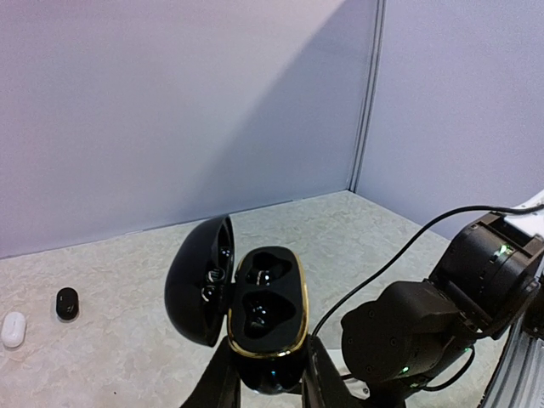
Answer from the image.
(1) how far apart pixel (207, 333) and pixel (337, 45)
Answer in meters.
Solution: 0.936
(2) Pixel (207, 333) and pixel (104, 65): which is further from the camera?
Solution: pixel (104, 65)
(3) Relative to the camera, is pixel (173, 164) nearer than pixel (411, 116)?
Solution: Yes
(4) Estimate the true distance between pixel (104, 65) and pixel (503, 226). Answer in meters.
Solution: 0.668
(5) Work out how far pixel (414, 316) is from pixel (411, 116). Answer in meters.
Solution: 0.887
